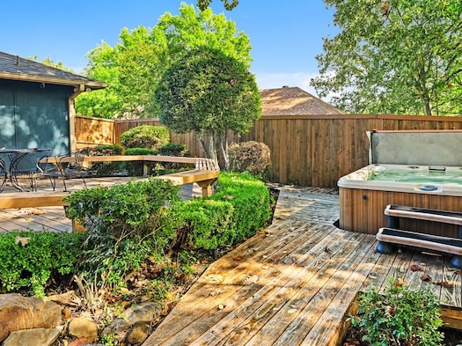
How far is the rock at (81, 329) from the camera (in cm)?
200.8
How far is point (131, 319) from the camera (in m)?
2.16
